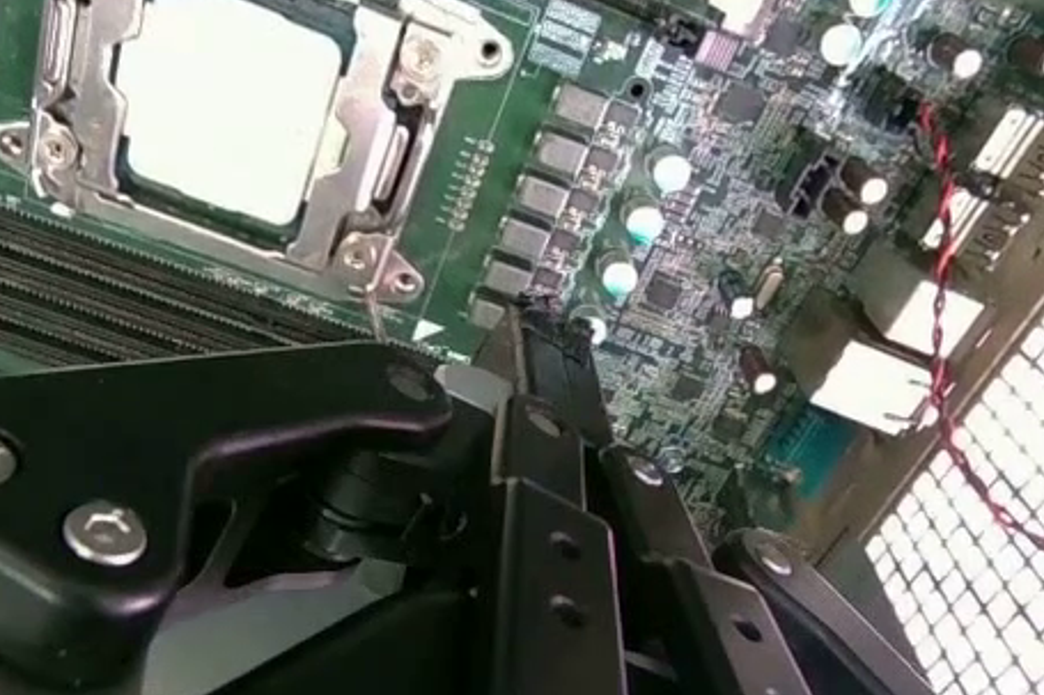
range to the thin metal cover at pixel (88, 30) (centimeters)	18.4
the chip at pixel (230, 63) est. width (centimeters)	4.4
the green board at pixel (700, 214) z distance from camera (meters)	0.205
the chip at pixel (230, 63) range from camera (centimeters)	18.5
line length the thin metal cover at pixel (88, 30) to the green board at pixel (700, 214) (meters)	0.136
